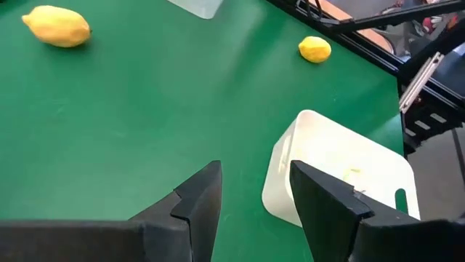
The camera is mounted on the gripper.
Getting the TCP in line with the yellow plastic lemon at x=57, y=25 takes 9 inches to the left and 3 inches up.
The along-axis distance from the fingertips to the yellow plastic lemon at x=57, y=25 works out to 9 inches.
